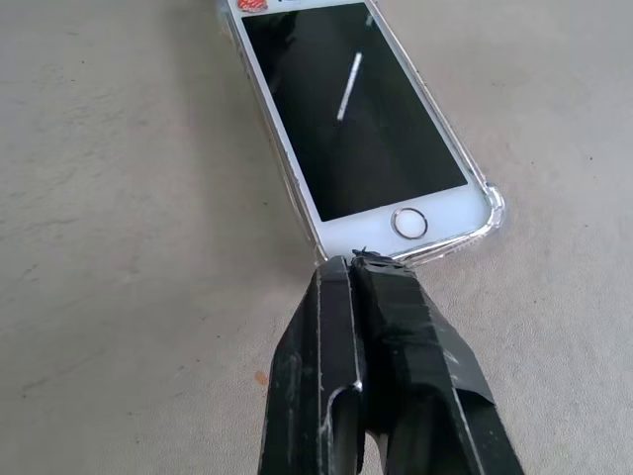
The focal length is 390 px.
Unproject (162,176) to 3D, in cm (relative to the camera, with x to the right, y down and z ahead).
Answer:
(-5.0, -2.0, 13.2)

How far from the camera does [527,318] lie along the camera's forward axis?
12.1 centimetres

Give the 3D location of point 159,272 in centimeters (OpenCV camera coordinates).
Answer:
(-4.6, 1.1, 11.8)

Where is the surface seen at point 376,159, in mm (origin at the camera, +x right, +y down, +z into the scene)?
(21, -25, 125)

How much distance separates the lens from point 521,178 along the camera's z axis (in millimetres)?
142

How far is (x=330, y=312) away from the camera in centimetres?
6.9

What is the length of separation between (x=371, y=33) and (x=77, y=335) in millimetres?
145

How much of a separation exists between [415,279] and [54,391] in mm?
98

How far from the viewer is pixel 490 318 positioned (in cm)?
12.0

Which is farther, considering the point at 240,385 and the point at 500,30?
the point at 500,30

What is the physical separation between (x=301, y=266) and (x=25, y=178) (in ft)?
0.31

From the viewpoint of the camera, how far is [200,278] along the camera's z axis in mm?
118

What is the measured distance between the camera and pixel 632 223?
13.9 centimetres

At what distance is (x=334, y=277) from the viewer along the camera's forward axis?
0.08 metres

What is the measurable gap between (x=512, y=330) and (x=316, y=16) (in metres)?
0.13

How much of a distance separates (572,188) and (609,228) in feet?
0.06

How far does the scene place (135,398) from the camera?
104 mm

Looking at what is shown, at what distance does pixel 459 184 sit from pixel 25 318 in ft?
0.45

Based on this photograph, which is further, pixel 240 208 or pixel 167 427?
pixel 240 208

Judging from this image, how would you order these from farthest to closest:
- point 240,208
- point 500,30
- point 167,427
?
point 500,30, point 240,208, point 167,427

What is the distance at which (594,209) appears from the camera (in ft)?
0.46

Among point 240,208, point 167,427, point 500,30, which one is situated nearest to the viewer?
point 167,427

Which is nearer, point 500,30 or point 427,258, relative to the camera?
point 427,258
